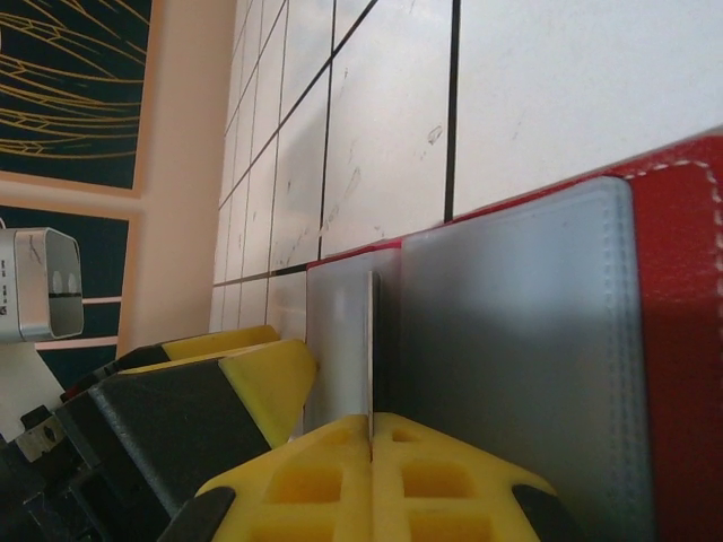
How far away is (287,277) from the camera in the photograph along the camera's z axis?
0.833ft

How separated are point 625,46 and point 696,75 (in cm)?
1.5

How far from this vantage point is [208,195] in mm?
640

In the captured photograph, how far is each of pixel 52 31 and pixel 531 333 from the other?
74.6 cm

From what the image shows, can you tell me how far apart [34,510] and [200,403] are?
0.064 meters

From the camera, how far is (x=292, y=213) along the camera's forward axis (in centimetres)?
25.5

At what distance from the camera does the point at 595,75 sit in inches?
3.09

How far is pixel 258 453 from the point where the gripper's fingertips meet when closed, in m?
0.058

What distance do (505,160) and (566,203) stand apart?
29mm

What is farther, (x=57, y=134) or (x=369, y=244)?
(x=57, y=134)

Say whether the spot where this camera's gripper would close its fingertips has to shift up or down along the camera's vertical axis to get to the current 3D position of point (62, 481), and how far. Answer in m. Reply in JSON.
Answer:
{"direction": "down", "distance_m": 0.032}

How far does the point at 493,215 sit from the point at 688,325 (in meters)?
0.040

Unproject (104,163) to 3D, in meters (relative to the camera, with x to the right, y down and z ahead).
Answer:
(-0.348, -0.153, 0.600)

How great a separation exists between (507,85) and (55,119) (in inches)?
26.32

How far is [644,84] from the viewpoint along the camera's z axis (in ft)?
0.230

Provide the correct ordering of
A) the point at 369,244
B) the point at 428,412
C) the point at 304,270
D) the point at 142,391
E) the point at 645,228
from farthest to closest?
the point at 304,270
the point at 369,244
the point at 142,391
the point at 428,412
the point at 645,228

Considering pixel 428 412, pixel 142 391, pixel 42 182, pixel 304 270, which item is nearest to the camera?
pixel 428 412

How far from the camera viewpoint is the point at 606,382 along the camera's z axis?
0.063m

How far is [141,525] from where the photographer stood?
0.428 ft

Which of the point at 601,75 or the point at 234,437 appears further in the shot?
the point at 234,437

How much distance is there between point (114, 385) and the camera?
0.126m

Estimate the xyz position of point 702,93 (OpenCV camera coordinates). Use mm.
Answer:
(48, -26, 62)

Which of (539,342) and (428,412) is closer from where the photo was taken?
(539,342)

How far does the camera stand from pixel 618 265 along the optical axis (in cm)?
6.3

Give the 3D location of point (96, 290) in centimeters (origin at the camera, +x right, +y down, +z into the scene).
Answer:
(-35.2, 2.0, 58.9)

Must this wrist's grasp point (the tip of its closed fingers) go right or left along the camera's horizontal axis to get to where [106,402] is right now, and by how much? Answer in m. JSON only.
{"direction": "left", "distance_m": 0.074}

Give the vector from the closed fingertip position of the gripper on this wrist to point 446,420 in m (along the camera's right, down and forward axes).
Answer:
(0.016, -0.003, 0.003)
